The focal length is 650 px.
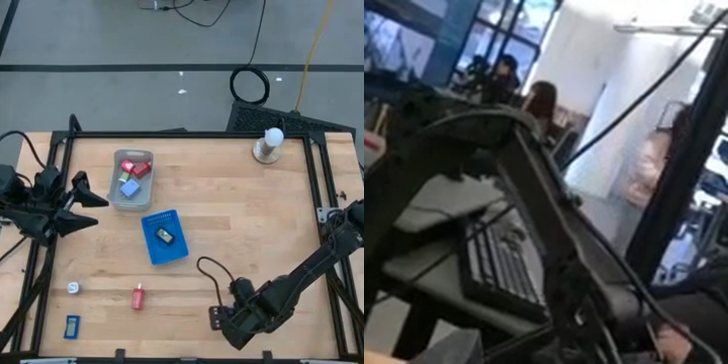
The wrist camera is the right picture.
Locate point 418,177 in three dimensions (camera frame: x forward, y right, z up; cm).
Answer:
(64.8, -12.6, 0.3)

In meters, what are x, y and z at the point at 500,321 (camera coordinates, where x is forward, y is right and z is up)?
(1.039, -0.074, -0.228)

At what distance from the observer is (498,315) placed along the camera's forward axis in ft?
3.453

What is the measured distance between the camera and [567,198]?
0.541 meters

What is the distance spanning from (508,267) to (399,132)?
2.042 feet

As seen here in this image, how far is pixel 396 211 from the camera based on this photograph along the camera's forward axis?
674 mm

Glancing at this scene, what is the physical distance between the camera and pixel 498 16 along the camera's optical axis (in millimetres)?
5485

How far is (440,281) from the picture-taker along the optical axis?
3.603ft

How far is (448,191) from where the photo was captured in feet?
4.596

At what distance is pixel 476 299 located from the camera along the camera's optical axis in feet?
3.498

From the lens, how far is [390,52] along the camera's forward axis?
1.367 meters

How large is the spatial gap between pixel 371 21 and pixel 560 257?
893 millimetres

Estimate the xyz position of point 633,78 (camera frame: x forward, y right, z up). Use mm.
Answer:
(5592, 753, 872)

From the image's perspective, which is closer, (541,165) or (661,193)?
(541,165)

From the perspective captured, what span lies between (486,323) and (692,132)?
491mm

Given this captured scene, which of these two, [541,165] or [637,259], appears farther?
[637,259]

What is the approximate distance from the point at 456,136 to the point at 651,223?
27.9cm

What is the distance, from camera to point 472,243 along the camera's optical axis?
1241 millimetres

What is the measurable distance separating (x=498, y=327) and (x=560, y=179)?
1.793 ft

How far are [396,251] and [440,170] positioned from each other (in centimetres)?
50.8
